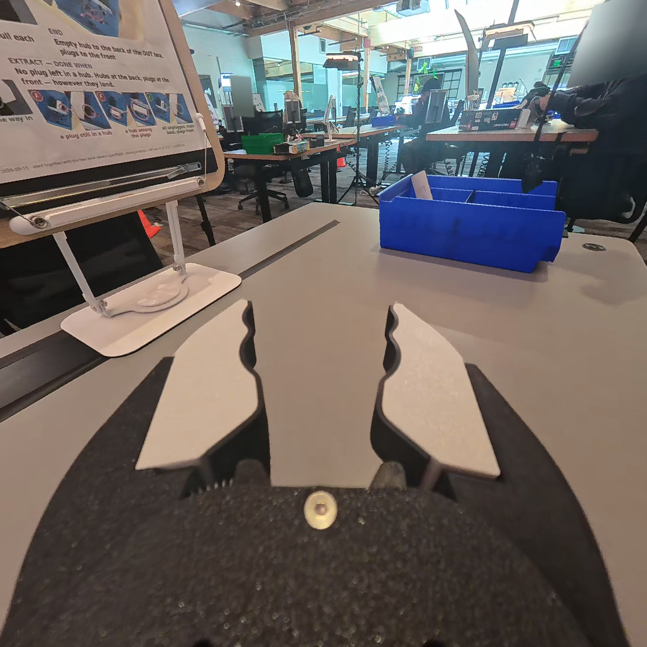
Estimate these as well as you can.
Distance to pixel (487,138) exceeds distance to pixel (342,465) by how much?
A) 2027 millimeters
B) 6020 millimeters
C) 1176 millimeters
D) 3493 millimeters
Answer: C
depth of pixel (526,405) relative to pixel (186,361), how much more
A) 167 millimeters
B) 119 millimeters
C) 329 millimeters
D) 234 millimeters
Answer: A
How far away does pixel (24,16) sit from the point where this was shot?
A) 236 millimeters
B) 167 millimeters
Answer: A
Estimate the camera's range to pixel (346,445).
A) 231 millimeters
B) 398 millimeters
Answer: A
